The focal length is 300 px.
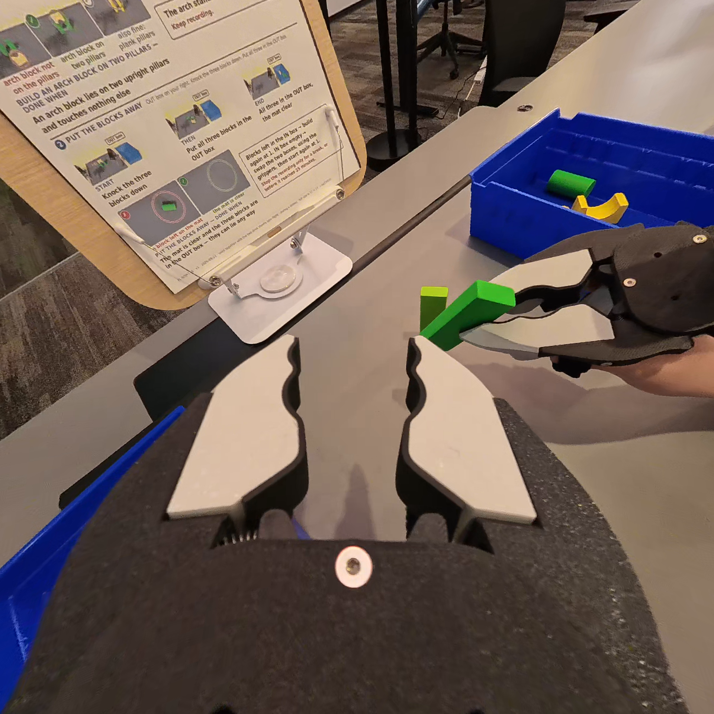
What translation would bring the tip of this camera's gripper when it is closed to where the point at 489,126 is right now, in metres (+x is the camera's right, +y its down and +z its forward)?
(0.295, -0.503, 0.521)

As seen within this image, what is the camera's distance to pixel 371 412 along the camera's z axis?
14.70 inches

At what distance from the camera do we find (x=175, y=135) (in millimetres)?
285

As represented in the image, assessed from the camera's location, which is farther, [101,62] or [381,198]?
[381,198]

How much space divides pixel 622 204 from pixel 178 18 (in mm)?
565

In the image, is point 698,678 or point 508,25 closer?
point 698,678

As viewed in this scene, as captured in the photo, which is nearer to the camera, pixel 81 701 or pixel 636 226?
pixel 81 701

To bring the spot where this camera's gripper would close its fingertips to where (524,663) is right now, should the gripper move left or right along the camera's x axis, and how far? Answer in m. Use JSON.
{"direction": "right", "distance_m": 0.023}

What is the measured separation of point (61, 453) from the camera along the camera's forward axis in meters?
0.42

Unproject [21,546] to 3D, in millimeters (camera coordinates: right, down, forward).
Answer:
(-403, 228, 359)

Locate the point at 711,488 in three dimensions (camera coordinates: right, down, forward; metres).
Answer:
(0.330, 0.123, 0.279)

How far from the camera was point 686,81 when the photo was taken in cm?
67.0

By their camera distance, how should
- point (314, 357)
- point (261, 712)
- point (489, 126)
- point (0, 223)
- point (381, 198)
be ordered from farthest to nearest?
point (0, 223) > point (489, 126) > point (381, 198) > point (314, 357) > point (261, 712)

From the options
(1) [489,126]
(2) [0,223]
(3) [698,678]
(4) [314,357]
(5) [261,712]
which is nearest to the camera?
(5) [261,712]

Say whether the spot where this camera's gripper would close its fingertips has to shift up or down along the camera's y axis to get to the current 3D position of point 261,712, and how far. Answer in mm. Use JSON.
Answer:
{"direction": "down", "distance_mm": 51}

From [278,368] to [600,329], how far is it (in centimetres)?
20.1

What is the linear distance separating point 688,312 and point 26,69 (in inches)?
18.86

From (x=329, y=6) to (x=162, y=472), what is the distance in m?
5.98

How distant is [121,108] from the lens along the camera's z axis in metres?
0.26

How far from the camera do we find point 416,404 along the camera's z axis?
10.0cm

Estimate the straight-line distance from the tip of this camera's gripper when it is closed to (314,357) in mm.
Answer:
291

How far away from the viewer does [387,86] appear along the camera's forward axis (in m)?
1.68

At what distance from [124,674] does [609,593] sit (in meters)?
0.07

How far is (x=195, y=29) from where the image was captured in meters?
0.27

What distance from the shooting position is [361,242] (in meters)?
0.54

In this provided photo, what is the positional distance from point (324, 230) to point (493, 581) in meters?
0.60

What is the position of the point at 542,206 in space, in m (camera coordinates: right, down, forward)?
(0.230, -0.186, 0.372)
